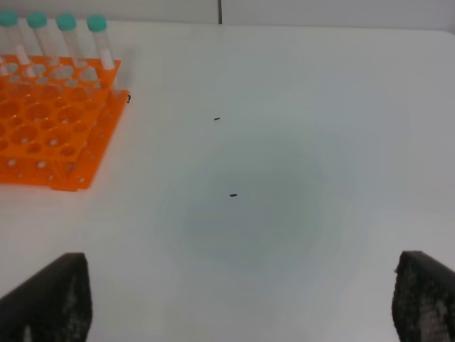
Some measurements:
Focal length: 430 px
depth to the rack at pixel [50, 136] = 0.456 metres.
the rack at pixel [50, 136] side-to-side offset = 0.189 metres to the left.
